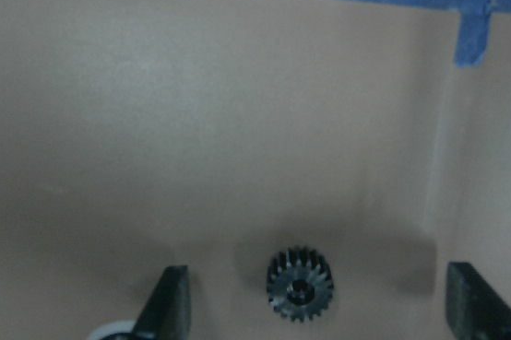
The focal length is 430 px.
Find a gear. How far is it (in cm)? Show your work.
Pixel: (301, 287)
Endpoints: (300, 248), (300, 320)
Span in pixels = 320 − 248 = 72 px
Physical span ≈ 2.2 cm
Depth = focal length × physical span ÷ span in pixels = 430 × 2.2 ÷ 72 = 13.1 cm
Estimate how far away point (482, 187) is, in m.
0.14
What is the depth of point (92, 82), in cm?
13.5
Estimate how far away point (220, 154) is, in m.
0.14
